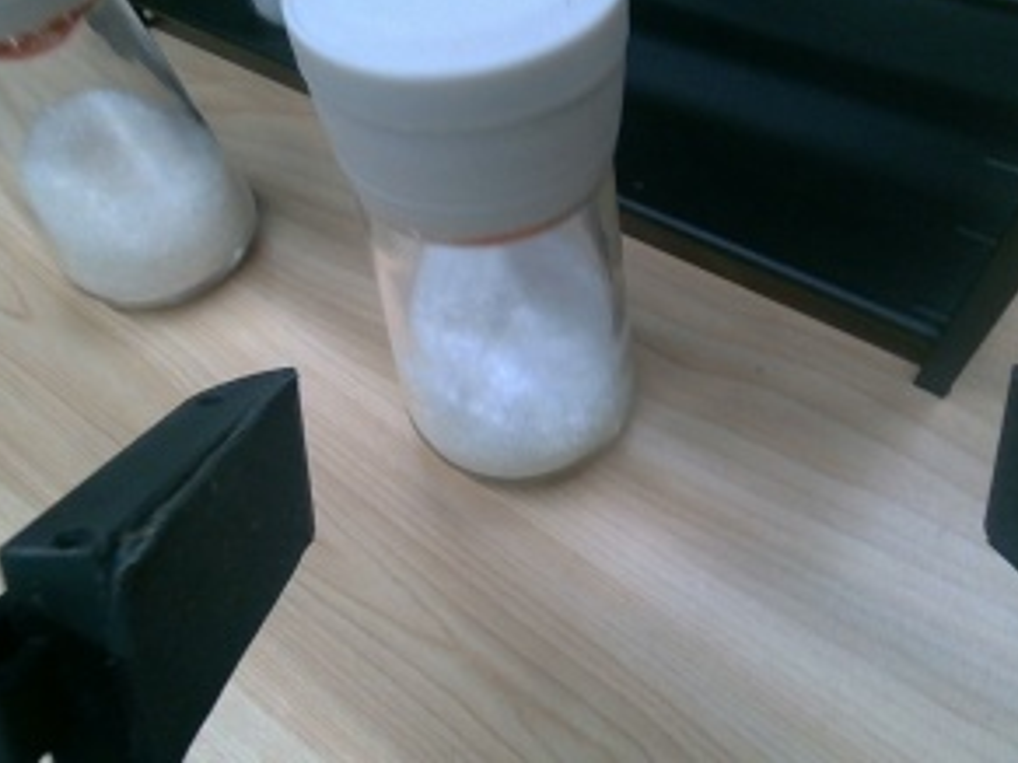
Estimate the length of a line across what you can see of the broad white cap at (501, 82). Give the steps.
Physical span ≈ 5.1 cm
Edge pixels: (309, 82), (620, 82)
Span in the image = 620 - 309 = 311 px
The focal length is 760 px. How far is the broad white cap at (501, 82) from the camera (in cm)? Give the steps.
Depth = focal length · physical span / span in the image = 760 · 5.1 / 311 = 12.5 cm
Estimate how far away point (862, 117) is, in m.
0.289
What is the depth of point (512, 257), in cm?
14.9
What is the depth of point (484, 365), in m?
0.175
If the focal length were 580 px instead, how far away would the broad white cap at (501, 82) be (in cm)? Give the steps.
Depth = focal length · physical span / span in the image = 580 · 5.1 / 311 = 9.5 cm
